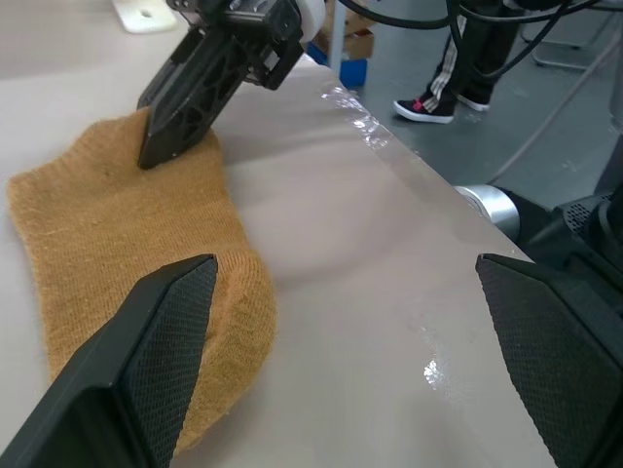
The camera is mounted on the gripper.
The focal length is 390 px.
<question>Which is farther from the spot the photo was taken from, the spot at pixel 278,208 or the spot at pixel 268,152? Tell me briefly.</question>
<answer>It's the spot at pixel 268,152.</answer>
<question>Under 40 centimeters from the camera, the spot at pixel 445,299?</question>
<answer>Yes.</answer>
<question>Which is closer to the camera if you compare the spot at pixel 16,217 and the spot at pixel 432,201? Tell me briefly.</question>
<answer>The closer one is the spot at pixel 16,217.</answer>
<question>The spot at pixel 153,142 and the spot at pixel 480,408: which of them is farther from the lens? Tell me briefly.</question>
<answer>Farther: the spot at pixel 153,142</answer>
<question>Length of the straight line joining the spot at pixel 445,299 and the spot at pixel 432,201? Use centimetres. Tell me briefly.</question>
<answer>I'd say 5.8 centimeters.</answer>
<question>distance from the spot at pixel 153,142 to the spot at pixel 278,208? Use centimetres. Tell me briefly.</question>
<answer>Looks like 6.4 centimeters.</answer>
